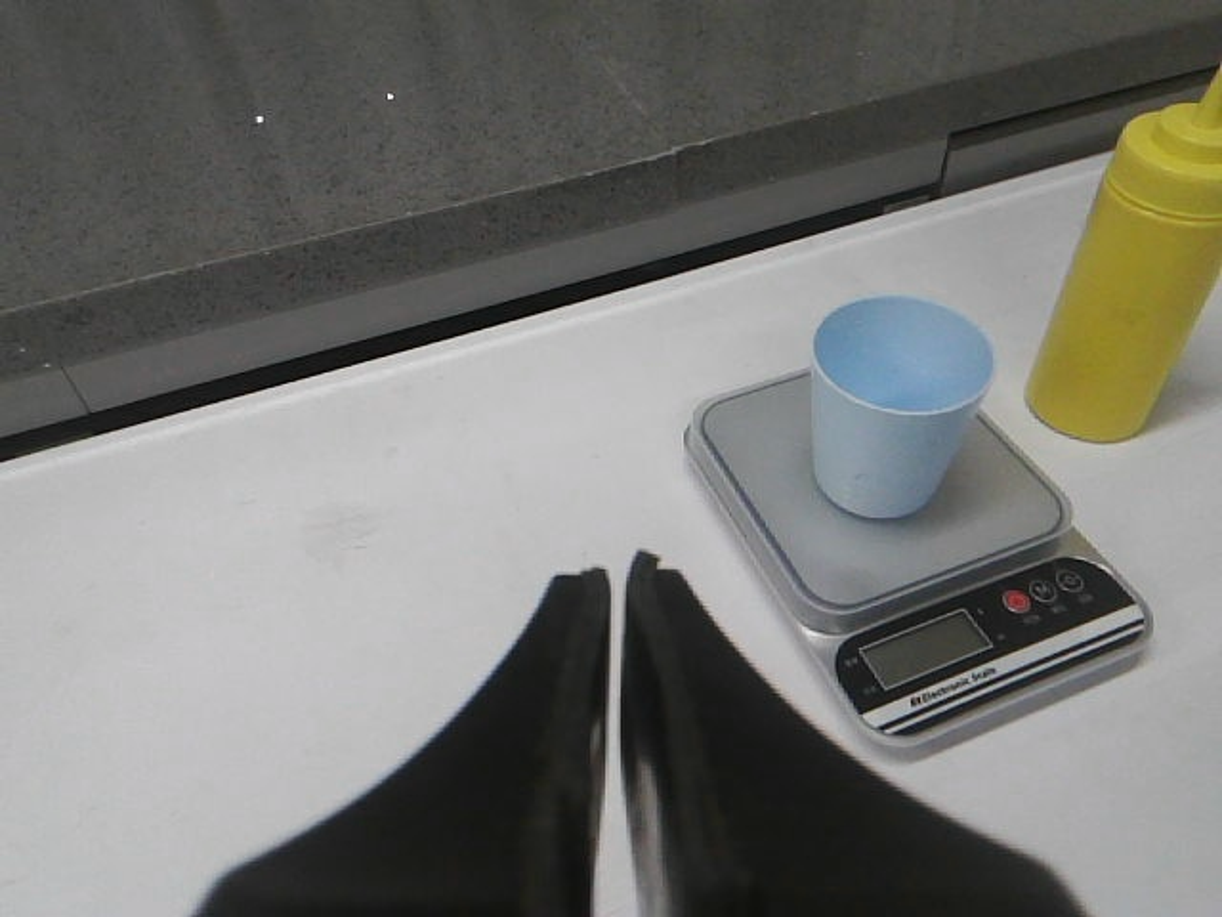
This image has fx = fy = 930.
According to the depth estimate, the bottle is 16.9 inches from the camera.
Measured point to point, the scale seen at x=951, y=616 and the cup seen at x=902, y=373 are 4.4 inches apart.
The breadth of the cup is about 2.6 inches.
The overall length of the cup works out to 3.9 inches.
